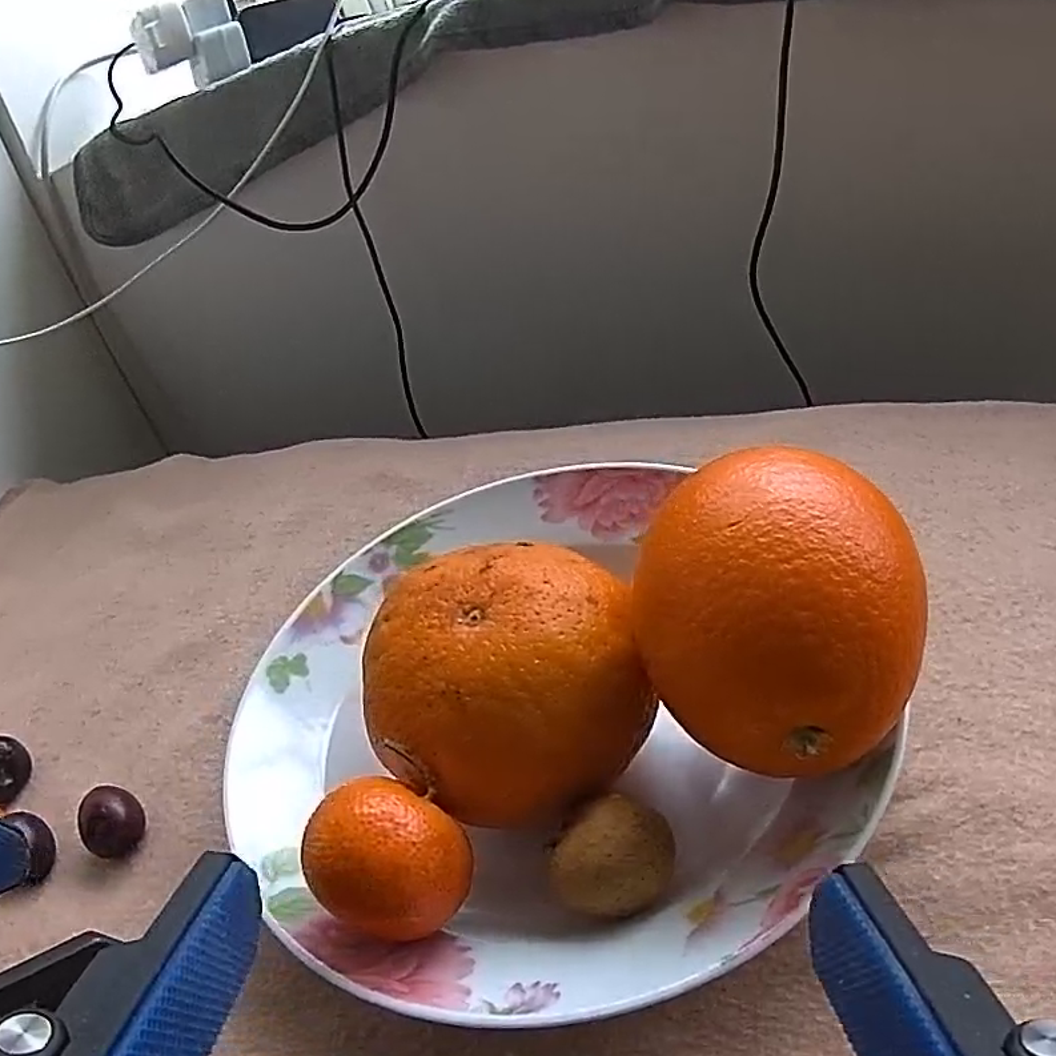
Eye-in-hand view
Operator: The brown kiwi-like fruit less wide than 5.7 cm? Reply YES or NO.
Robot: YES
Operator: Quick one: the flowered plate or the brown kiwi-like fruit, which is farther out from the camera?
Robot: the flowered plate
Operator: How far away does the mandarin sit from the point where this was shot, in cm?
Robot: about 15.7 cm
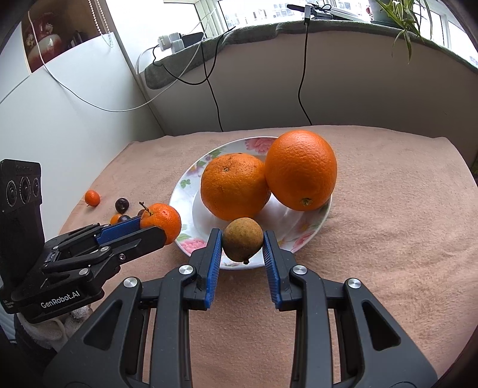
Operator: The brown fruit less wide than 5 cm? Reply YES or NO.
Robot: YES
Operator: How far away does the brown fruit sit from the point where this was shot, in cm?
Robot: about 10.7 cm
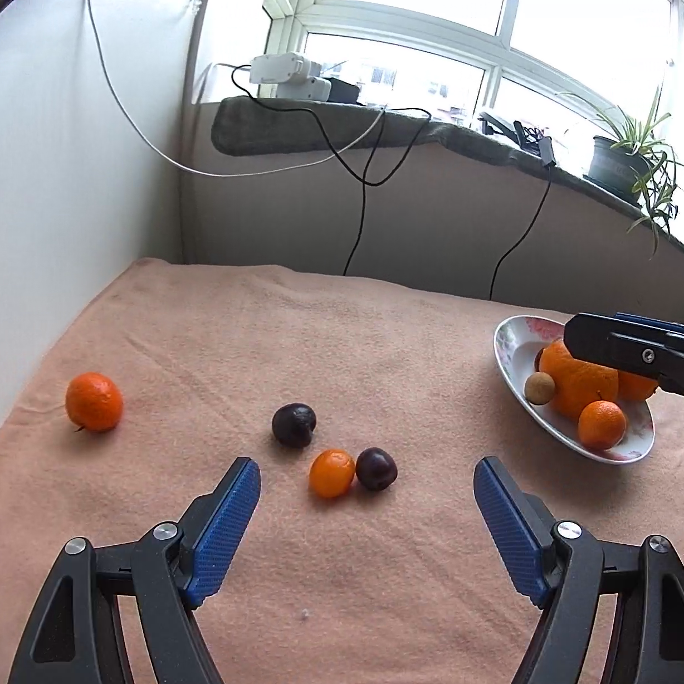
Operator: How far away does the brown longan sit from the point where this was shot, in cm?
Robot: about 22.5 cm
